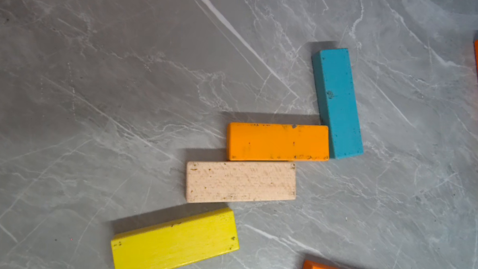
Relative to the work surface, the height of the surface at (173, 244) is 15 mm.
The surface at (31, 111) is 0 mm above the work surface.
